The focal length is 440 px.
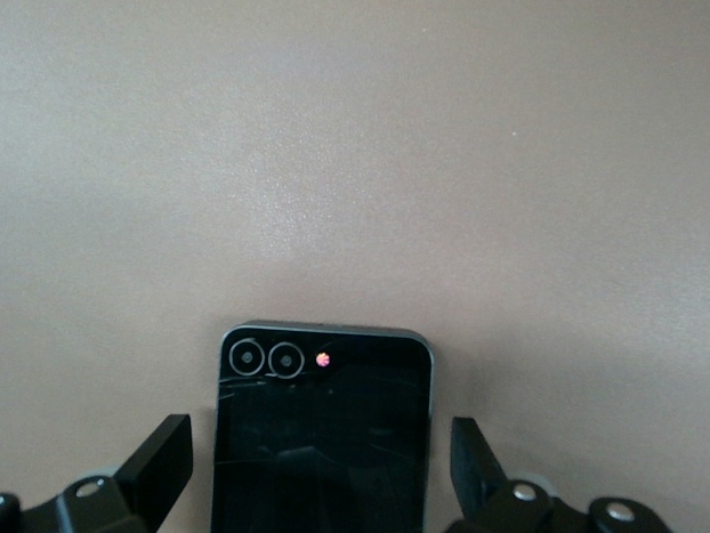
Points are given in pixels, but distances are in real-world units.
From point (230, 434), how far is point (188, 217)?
80 mm

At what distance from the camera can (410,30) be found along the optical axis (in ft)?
0.538

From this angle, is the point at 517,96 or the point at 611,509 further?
the point at 517,96

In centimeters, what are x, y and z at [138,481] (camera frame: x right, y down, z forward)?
(-5.6, 5.6, 11.3)

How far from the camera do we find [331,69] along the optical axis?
165 mm

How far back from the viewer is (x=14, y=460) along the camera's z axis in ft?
0.551

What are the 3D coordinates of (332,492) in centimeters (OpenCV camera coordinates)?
(-0.8, 7.8, 15.1)

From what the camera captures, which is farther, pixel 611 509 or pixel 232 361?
pixel 232 361

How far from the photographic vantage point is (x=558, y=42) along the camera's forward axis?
161 millimetres

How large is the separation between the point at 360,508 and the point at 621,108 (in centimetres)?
17.0

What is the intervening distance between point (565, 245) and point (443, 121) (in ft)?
0.208

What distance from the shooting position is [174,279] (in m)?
0.166

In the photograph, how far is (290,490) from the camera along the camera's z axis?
5.95 inches

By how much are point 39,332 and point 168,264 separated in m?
0.058

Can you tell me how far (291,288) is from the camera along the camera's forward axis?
164 millimetres

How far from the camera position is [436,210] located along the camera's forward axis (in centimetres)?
16.2

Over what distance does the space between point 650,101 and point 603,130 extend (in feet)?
0.065

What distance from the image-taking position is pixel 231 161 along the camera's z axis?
0.166m

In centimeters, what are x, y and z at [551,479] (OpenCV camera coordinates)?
(7.1, 7.7, 15.8)

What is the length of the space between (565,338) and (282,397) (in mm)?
103

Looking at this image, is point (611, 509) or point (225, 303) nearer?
point (611, 509)
